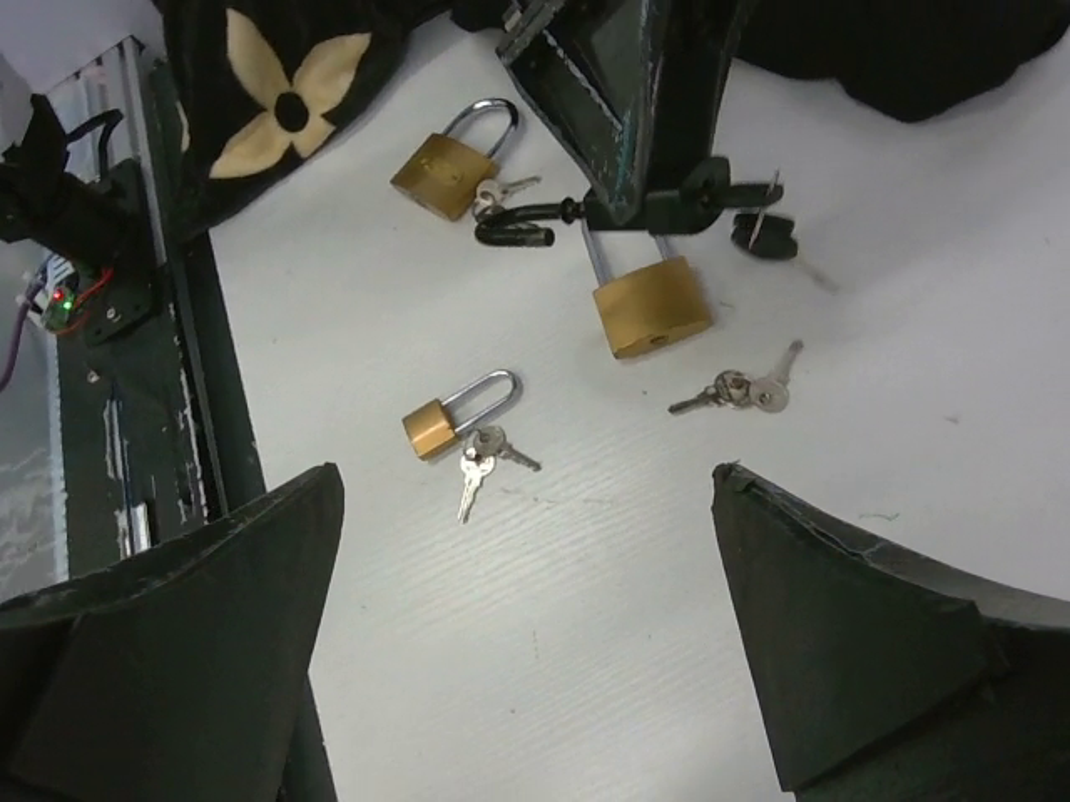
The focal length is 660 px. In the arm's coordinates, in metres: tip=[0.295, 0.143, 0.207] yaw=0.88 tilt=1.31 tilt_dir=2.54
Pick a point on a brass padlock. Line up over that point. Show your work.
Brass padlock: at (432, 430)
Going straight down, the gripper lands at: (653, 588)
Error right in the image ≈ -0.122 m
Error up in the image ≈ 0.095 m
Image right, in the arm's axes = (cos(yaw), sin(yaw)) = (cos(0.88), sin(0.88)) = (0.637, 0.771)
Image up, in the arm's axes = (-sin(yaw), cos(yaw)) = (-0.771, 0.637)
Move = error right × image right + error up × image up = -0.122 × (0.637, 0.771) + 0.095 × (-0.771, 0.637) = (-0.151, -0.034) m
New position = tip + move = (0.295, 0.143) + (-0.151, -0.034) = (0.144, 0.109) m
Distance to move = √((-0.151)² + (-0.034)²) = 0.155 m
Lined up to begin with (within 0.02 m)? 0.155 ≥ 0.02, so no
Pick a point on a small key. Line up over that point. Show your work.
Small key: at (477, 466)
Going straight down, the gripper lands at: (653, 588)
Error right in the image ≈ -0.098 m
Error up in the image ≈ 0.073 m
Image right, in the arm's axes = (cos(yaw), sin(yaw)) = (cos(0.88), sin(0.88)) = (0.637, 0.771)
Image up, in the arm's axes = (-sin(yaw), cos(yaw)) = (-0.771, 0.637)
Move = error right × image right + error up × image up = -0.098 × (0.637, 0.771) + 0.073 × (-0.771, 0.637) = (-0.119, -0.029) m
New position = tip + move = (0.295, 0.143) + (-0.119, -0.029) = (0.176, 0.114) m
Distance to move = √((-0.119)² + (-0.029)²) = 0.122 m
Lined up to begin with (within 0.02 m)? 0.122 ≥ 0.02, so no
